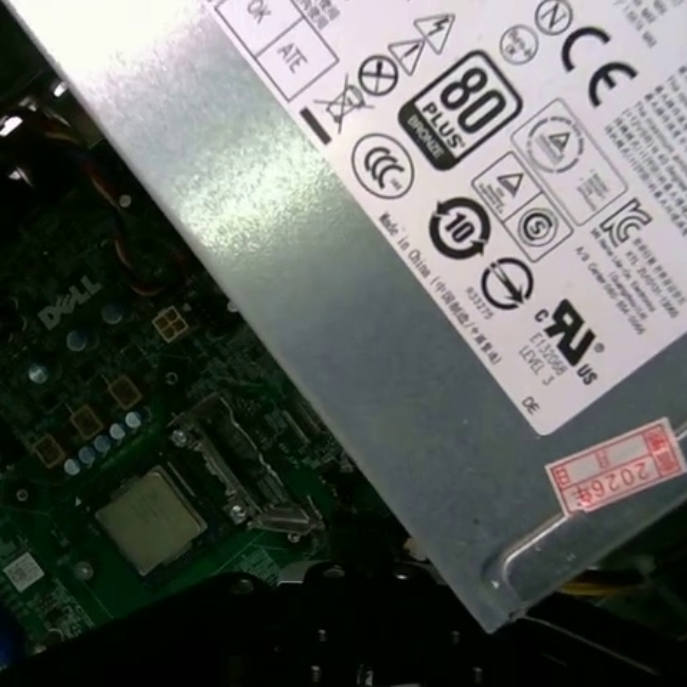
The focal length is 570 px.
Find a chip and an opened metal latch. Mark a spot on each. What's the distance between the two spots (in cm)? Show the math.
Chip: at (149, 520), depth ≈ 21.0 cm
Opened metal latch: at (235, 474), depth ≈ 21.3 cm
Difference across the image ≈ 3.6 cm
Depth difference = 21.3 - 21.0 = 0.3 cm
Distance = sqrt(difference across the image^2 + depth difference^2) = sqrt(3.6^2 + 0.3^2) = 3.6 cm
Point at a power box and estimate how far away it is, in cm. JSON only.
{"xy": [448, 286], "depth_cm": 6.5}
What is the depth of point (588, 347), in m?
0.064
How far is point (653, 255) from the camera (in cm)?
6.3
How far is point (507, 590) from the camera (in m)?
0.067
